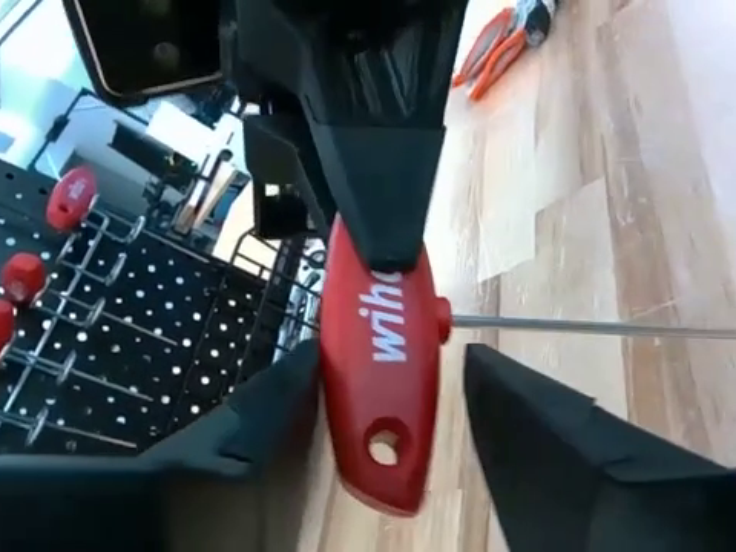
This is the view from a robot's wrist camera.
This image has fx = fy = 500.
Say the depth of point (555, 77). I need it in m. I'd say 0.334 m.
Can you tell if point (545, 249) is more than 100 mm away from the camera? yes
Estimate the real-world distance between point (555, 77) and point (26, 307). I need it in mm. Around 409 mm, point to point.
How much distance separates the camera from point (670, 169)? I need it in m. 0.227 m.
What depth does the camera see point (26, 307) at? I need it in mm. Roughly 356 mm.
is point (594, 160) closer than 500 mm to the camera yes
